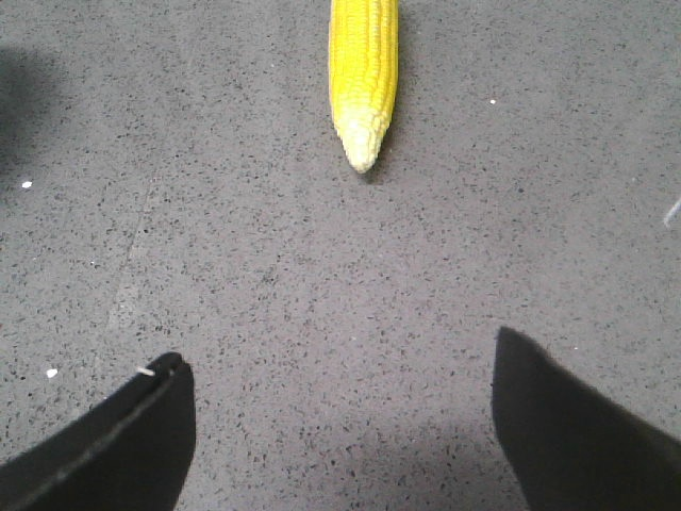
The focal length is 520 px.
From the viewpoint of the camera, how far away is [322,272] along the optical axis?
0.303 metres

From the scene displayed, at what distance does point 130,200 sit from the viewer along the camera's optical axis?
1.085ft

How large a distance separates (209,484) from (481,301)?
6.60 inches

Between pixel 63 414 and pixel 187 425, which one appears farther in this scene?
pixel 63 414

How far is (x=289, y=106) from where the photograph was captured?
0.376 metres

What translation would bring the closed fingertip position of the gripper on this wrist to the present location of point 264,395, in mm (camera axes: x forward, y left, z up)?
(149, 40, -45)

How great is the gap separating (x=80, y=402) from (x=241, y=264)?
0.352ft

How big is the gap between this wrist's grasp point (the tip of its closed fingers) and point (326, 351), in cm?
16.3

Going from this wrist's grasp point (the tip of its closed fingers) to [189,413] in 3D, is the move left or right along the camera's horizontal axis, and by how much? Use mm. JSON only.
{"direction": "left", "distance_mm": 34}

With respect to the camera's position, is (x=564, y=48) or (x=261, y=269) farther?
(x=564, y=48)

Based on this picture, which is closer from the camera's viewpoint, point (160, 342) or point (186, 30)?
point (160, 342)

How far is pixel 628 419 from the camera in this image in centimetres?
8.1

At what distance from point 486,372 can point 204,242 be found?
0.576ft

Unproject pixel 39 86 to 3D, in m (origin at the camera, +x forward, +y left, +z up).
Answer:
(0.386, 0.217, 0.114)

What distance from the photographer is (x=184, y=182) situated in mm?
339

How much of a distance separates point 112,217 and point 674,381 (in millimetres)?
326

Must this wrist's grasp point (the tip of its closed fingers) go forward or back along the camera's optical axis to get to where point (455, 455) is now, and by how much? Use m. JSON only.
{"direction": "forward", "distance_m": 0.133}

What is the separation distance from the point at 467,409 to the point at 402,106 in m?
0.214

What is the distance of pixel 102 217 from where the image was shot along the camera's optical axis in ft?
1.062

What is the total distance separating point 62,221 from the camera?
0.322 metres

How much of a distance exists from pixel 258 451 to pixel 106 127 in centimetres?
24.4

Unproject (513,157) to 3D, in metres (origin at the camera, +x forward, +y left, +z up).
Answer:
(0.350, -0.117, 0.057)

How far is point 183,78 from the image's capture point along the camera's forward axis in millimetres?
392

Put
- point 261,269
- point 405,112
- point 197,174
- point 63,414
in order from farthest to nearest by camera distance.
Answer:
point 405,112, point 197,174, point 261,269, point 63,414

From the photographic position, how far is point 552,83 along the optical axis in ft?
1.275

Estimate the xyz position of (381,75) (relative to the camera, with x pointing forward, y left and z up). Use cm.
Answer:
(33.7, -2.8, 10.8)

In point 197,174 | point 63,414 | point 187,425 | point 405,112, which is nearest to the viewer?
point 187,425
